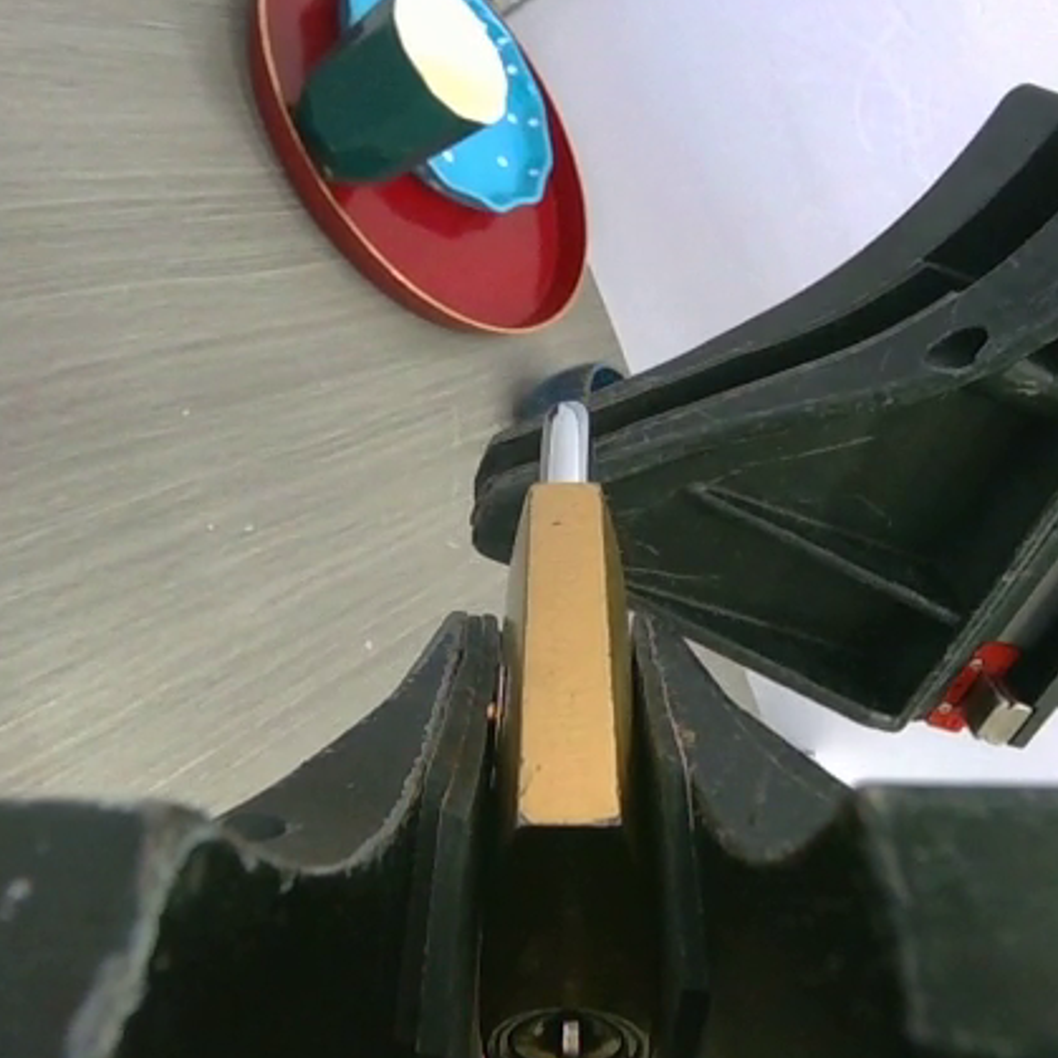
Q1. Next: overall length of the green cup at pixel x=412, y=82. Tell me briefly.
A1. About 122 millimeters, I think.

